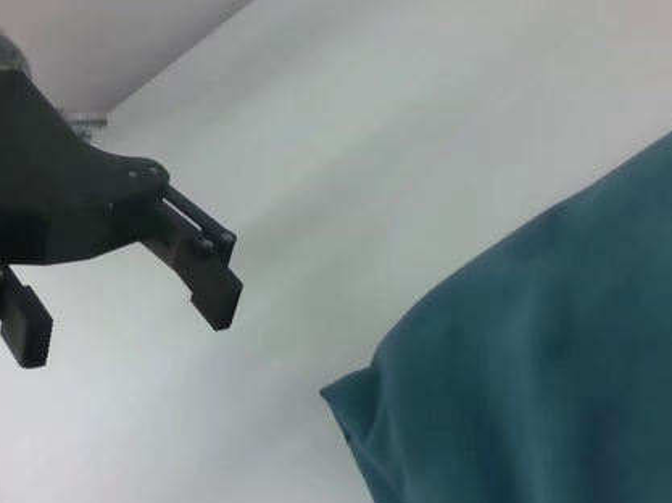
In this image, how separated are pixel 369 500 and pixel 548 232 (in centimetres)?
14.7

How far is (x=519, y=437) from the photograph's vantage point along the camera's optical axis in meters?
0.37

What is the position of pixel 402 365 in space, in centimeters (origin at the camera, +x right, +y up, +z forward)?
(2.8, -4.8, 41.5)

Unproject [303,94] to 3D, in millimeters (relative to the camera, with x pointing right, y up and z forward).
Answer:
(-22, 108, 676)

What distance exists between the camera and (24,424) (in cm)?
55.8

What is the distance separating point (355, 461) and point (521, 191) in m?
0.16

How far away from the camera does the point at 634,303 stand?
1.298 feet

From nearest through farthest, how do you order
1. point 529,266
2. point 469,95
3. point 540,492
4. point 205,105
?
point 540,492
point 529,266
point 469,95
point 205,105

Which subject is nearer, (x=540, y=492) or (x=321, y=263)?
(x=540, y=492)

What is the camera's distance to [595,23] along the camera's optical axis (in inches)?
21.66

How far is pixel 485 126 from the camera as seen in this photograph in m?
0.54

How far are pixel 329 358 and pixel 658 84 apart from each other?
0.20 metres

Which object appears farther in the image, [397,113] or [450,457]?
[397,113]

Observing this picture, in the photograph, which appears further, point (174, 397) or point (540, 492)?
point (174, 397)

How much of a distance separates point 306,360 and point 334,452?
2.57 inches

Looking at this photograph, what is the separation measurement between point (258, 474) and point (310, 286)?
118mm

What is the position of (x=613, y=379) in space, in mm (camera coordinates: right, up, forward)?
(103, -48, 372)

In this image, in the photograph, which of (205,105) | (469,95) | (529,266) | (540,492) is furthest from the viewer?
(205,105)

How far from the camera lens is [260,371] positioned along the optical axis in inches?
19.18

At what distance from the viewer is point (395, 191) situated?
537 millimetres

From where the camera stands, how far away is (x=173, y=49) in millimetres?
829

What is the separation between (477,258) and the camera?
0.46m

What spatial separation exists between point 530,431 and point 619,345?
49mm
